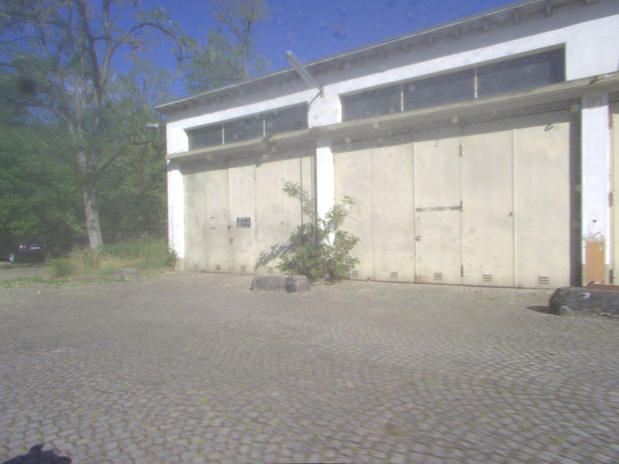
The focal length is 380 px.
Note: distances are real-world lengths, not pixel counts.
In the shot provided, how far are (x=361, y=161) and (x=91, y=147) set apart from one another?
33.7 ft

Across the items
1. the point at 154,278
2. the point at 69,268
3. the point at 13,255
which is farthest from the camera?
the point at 13,255

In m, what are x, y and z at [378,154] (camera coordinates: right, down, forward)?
(1.75, -1.91, 9.68)

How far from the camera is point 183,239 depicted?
1349cm

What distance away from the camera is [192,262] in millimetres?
13275

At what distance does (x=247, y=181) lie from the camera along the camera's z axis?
39.1 ft

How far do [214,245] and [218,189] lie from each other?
1.80 meters

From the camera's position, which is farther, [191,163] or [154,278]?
[191,163]

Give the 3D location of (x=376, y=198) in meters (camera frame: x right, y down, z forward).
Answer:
(1.70, -0.83, 9.71)

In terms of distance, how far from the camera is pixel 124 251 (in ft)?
50.1

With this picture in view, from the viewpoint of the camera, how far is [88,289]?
9816mm

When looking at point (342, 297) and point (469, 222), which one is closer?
point (342, 297)

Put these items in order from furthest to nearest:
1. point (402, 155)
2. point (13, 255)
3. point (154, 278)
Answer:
point (13, 255), point (154, 278), point (402, 155)

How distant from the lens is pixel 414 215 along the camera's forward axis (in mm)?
9196

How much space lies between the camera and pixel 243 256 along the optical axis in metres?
12.0

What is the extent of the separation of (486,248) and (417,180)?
2.18 metres

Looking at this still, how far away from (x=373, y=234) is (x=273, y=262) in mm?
3309

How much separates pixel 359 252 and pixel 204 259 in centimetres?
576

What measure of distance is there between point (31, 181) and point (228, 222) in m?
29.0

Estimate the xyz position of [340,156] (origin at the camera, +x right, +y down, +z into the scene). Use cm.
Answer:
(84, -194, 1023)

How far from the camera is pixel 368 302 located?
7.22 m

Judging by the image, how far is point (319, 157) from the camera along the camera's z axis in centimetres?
1038
